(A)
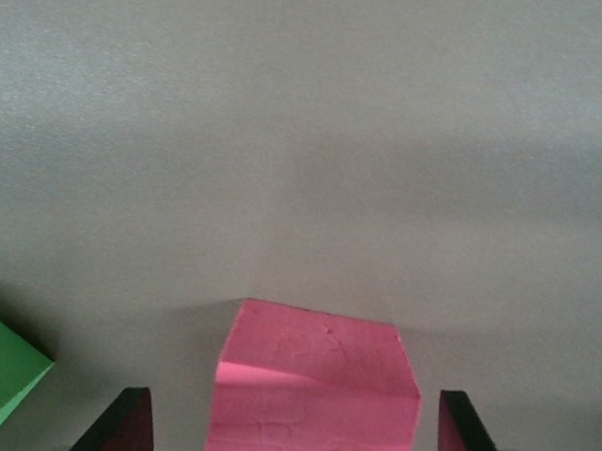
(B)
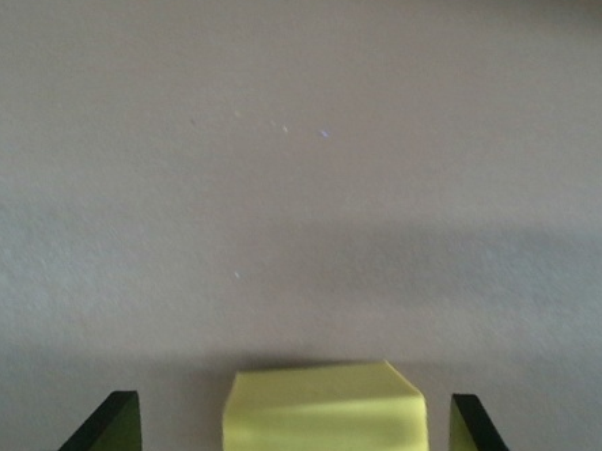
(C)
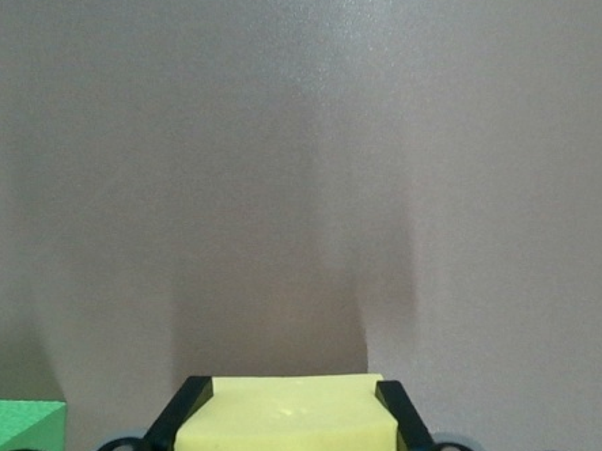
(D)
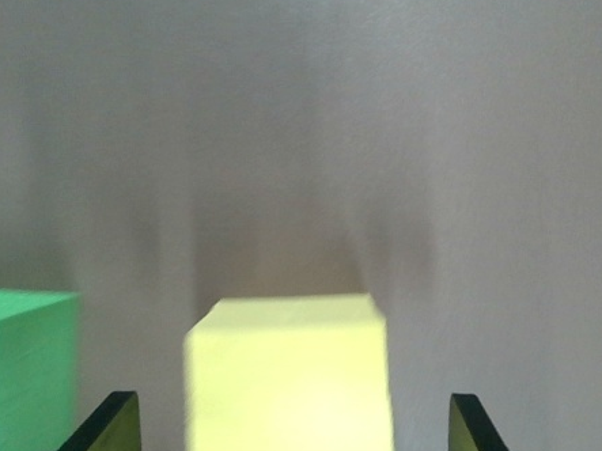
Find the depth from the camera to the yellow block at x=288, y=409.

Maybe 6.1 inches.

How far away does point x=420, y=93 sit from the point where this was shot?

Somewhere near 8.6 inches.

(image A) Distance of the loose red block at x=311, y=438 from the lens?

About 6.1 inches from the camera.

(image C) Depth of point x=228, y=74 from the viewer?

That's 7.9 inches.

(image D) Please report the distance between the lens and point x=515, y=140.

About 8.6 inches.

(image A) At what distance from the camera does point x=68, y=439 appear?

Roughly 8.8 inches.

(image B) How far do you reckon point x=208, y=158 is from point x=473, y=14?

5.3 inches or so.

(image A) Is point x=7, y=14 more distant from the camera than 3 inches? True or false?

True

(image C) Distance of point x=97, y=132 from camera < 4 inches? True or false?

False

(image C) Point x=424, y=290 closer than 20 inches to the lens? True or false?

True

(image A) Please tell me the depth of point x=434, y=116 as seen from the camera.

Approximately 7.7 inches.

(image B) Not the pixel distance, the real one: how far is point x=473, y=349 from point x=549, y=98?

Looks like 4.6 inches.

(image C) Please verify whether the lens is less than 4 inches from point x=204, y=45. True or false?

False

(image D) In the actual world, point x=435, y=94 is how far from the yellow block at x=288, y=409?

Straight line: 5.5 inches.

